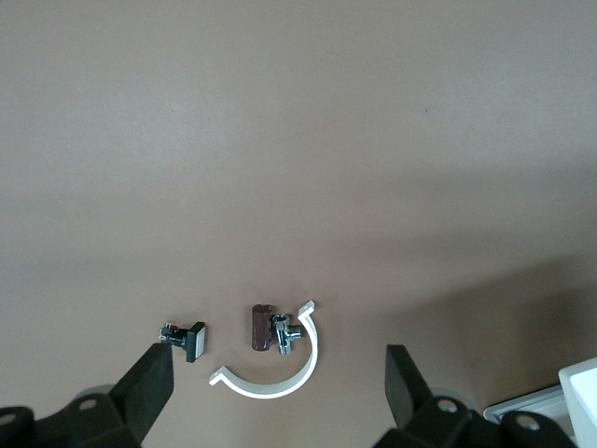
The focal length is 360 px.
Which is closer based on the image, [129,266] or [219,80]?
[219,80]

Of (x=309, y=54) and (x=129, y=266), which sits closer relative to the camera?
(x=309, y=54)

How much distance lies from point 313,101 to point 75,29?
1.043 ft

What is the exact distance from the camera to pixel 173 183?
49.9 centimetres

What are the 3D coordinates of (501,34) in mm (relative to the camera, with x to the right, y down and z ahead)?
(252, -245, 452)

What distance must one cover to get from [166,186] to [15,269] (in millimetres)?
265

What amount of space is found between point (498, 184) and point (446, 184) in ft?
0.236

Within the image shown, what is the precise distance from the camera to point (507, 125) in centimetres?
47.6

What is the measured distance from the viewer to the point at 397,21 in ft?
1.478

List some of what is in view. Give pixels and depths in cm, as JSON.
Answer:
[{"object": "clamp", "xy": [277, 390], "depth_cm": 54.8}, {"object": "metal fitting", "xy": [284, 334], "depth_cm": 52.6}, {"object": "small square black-and-white button", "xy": [190, 341], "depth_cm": 51.8}]

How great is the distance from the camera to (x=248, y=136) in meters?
0.484

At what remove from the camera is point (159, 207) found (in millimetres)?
506

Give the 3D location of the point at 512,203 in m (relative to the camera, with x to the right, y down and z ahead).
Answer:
(0.292, -0.035, 0.497)

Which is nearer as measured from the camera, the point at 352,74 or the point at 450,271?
the point at 352,74

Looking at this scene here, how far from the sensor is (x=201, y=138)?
48.5cm

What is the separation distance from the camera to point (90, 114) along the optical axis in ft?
1.575

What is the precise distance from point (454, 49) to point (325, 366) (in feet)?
1.568

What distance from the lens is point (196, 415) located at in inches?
22.70
